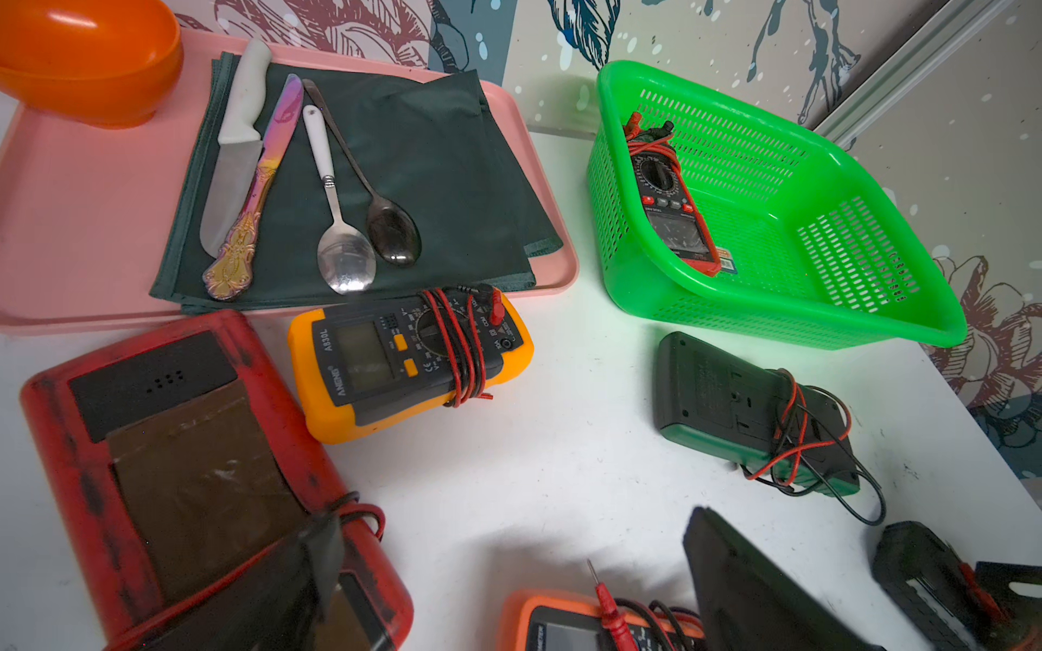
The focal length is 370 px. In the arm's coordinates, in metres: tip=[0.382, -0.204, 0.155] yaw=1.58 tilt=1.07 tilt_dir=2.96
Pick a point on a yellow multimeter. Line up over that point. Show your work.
Yellow multimeter: pixel (405, 354)
Going straight down, the gripper lands at: (434, 547)
Gap right in the picture ≈ -0.033 m
Gap up in the picture ≈ 0.088 m
Picture right, in the arm's axes = (cos(yaw), sin(yaw)) = (cos(1.58), sin(1.58)) = (-0.009, 1.000)
Picture up, in the arm's axes = (-sin(yaw), cos(yaw)) = (-1.000, -0.009)
Move = gap right * picture right + gap up * picture up = -0.033 * (-0.009, 1.000) + 0.088 * (-1.000, -0.009) = (-0.088, -0.034) m
Target = tip + move = (0.382, -0.204) + (-0.088, -0.034) = (0.294, -0.238) m
Length of the move = sqrt((-0.088)^2 + (-0.034)^2) = 0.094 m
Lined up before moving (within 0.02 m)? 0.094 >= 0.02, so no
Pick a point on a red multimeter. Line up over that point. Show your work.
Red multimeter: pixel (170, 450)
Going straight down, the gripper lands at: (434, 547)
Gap right in the picture ≈ -0.125 m
Gap up in the picture ≈ 0.033 m
Picture right, in the arm's axes = (cos(yaw), sin(yaw)) = (cos(1.58), sin(1.58)) = (-0.009, 1.000)
Picture up, in the arm's axes = (-sin(yaw), cos(yaw)) = (-1.000, -0.009)
Move = gap right * picture right + gap up * picture up = -0.125 * (-0.009, 1.000) + 0.033 * (-1.000, -0.009) = (-0.032, -0.125) m
Target = tip + move = (0.382, -0.204) + (-0.032, -0.125) = (0.350, -0.329) m
Length of the move = sqrt((-0.032)^2 + (-0.125)^2) = 0.129 m
Lined up before moving (within 0.02 m)? 0.129 >= 0.02, so no
